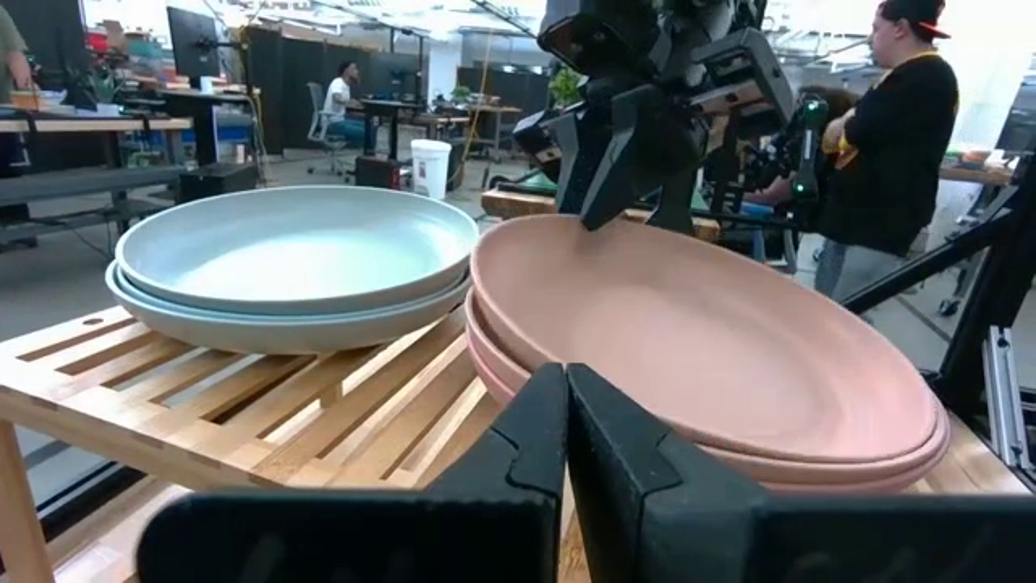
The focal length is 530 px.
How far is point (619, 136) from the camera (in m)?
0.29
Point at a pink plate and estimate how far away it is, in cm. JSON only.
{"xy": [764, 371], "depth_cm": 25.6}
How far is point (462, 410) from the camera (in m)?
0.23
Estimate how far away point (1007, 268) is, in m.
0.58
